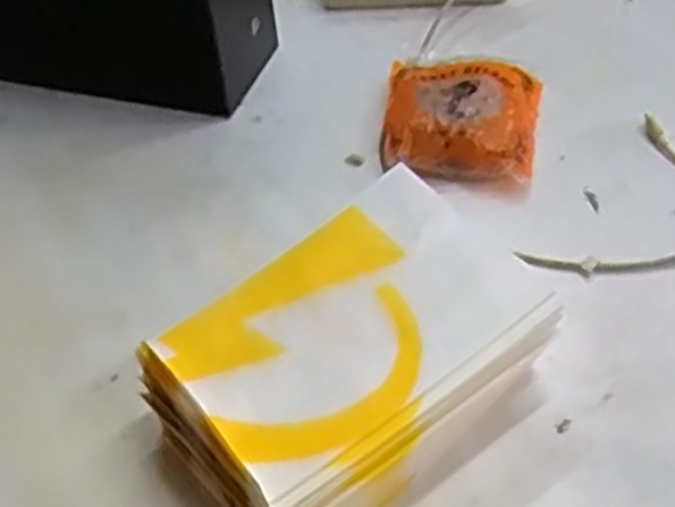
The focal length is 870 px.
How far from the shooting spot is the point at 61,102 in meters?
0.717

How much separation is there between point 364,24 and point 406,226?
31.6 centimetres

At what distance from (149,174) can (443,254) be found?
26.4 centimetres

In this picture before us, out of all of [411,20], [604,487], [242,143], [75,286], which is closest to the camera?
[604,487]

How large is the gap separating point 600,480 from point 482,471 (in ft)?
0.194

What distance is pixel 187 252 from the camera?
0.574m

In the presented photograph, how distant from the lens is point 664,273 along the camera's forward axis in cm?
52.5

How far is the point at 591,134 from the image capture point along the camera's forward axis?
24.24 inches

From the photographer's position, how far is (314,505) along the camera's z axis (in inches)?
14.80

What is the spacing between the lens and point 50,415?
1.633ft

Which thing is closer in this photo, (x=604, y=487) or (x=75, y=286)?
(x=604, y=487)

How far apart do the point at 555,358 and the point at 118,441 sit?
0.250m

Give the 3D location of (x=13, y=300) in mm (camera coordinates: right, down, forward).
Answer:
(-212, 30, 564)

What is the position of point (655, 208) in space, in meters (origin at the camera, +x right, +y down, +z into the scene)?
(0.206, -0.029, 0.561)

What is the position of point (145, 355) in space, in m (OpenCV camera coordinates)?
(-0.097, 0.052, 0.436)

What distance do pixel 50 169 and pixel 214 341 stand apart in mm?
287

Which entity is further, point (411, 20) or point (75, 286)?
point (411, 20)

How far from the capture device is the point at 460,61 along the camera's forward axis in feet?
2.115

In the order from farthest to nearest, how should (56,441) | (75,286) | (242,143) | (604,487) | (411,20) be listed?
(411,20), (242,143), (75,286), (56,441), (604,487)

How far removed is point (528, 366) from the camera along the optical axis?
1.589 ft

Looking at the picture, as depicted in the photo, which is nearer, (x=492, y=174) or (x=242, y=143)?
(x=492, y=174)

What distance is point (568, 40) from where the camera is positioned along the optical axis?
70.2cm

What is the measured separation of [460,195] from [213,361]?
228 mm
